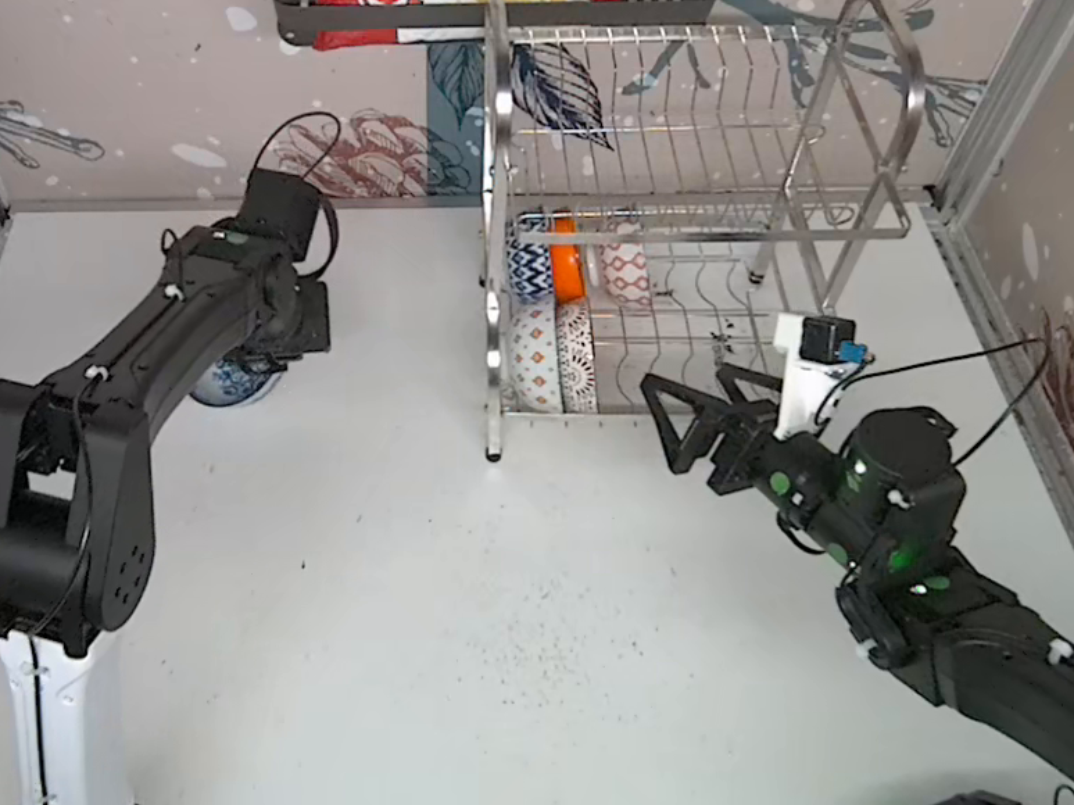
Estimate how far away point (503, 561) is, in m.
0.93
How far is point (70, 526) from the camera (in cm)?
53.8
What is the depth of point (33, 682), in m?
0.57
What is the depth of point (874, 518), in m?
0.65
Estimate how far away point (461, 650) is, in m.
0.89
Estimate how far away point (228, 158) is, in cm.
126.0
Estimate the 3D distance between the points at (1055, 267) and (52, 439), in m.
1.07
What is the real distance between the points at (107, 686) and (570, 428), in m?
0.51
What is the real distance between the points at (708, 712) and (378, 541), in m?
0.33
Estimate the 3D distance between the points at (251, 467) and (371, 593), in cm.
18.3
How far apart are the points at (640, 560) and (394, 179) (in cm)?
57.2
